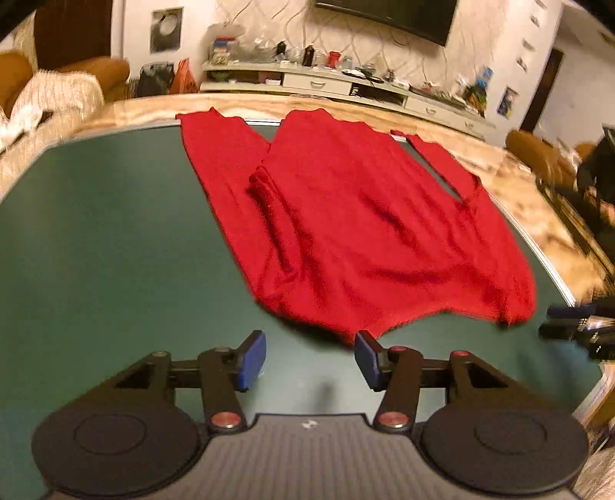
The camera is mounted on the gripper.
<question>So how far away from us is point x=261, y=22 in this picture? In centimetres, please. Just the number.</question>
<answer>138.7</answer>
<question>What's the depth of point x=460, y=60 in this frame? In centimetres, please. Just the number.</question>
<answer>171.9</answer>
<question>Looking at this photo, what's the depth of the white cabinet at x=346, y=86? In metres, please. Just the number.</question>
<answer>1.662</answer>
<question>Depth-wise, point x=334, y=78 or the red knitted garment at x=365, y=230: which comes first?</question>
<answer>red knitted garment at x=365, y=230</answer>
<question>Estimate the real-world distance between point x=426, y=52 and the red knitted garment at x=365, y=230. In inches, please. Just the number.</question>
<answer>91.8</answer>
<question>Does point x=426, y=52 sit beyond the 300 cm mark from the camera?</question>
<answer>no</answer>
